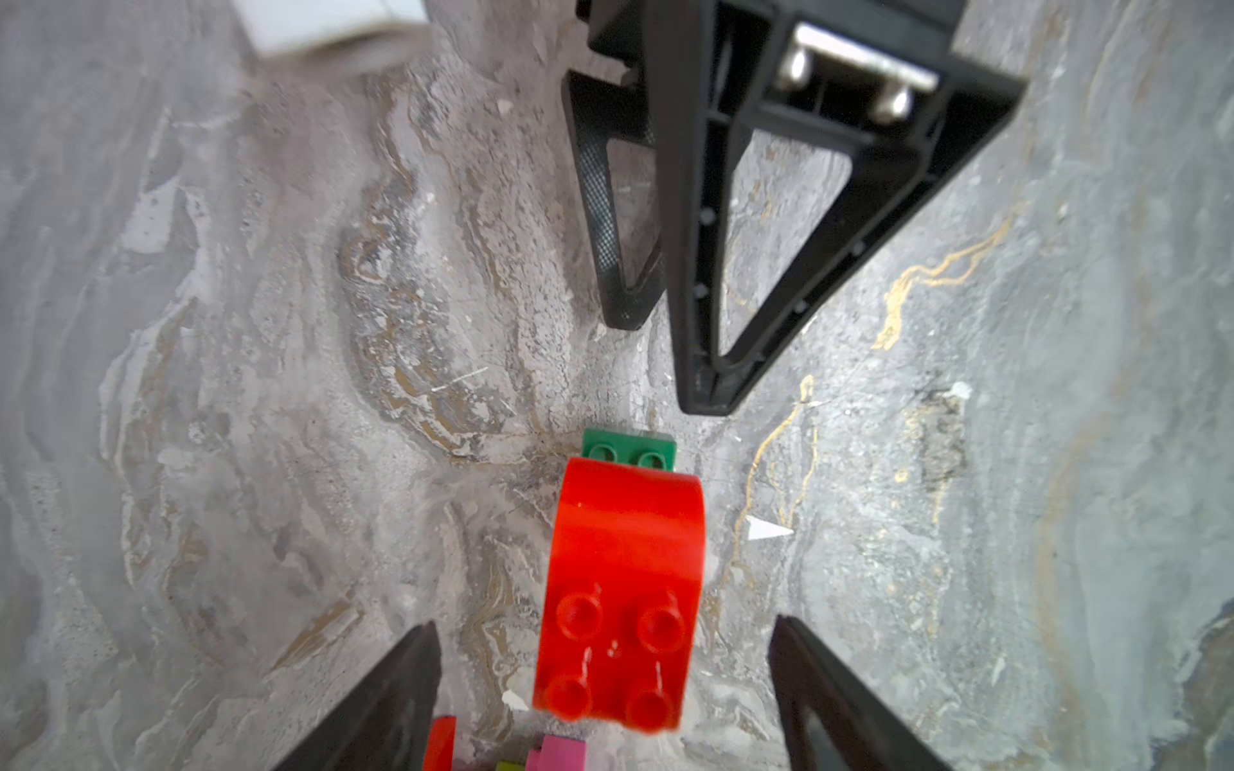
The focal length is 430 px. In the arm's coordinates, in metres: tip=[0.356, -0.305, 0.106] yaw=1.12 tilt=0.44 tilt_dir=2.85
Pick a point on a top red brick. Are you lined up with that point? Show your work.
Top red brick: at (627, 534)
Going straight down, the gripper lands at: (605, 640)
Gap right in the picture: about 0.005 m
Gap up in the picture: about 0.024 m
Picture right, in the arm's axes = (cos(yaw), sin(yaw)) = (cos(1.12), sin(1.12)) = (0.436, 0.900)
Picture up, in the arm's axes = (-sin(yaw), cos(yaw)) = (-0.900, 0.436)
Move = gap right * picture right + gap up * picture up = 0.005 * (0.436, 0.900) + 0.024 * (-0.900, 0.436) = (-0.019, 0.015) m
New position = tip + move = (0.356, -0.305) + (-0.019, 0.015) = (0.337, -0.290) m
Length of the move = sqrt((-0.019)^2 + 0.015^2) = 0.024 m
Lined up (within 0.02 m)? 0.024 >= 0.02, so no
